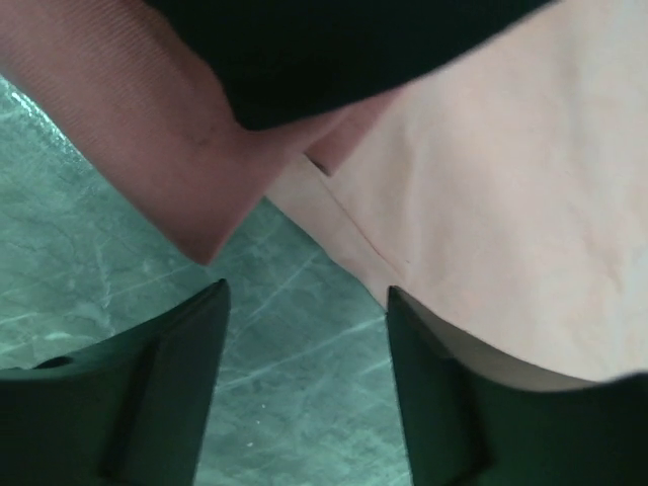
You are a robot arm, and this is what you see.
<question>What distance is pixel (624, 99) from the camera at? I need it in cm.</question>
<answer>19.3 centimetres.</answer>
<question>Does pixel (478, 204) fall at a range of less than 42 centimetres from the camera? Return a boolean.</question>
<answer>True</answer>
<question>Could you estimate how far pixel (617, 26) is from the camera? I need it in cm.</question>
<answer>17.5 centimetres.</answer>
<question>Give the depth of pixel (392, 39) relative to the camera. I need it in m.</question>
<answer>0.056 metres.</answer>
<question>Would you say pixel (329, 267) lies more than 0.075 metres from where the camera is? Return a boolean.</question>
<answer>True</answer>
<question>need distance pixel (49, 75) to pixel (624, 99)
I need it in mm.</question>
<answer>236 millimetres.</answer>
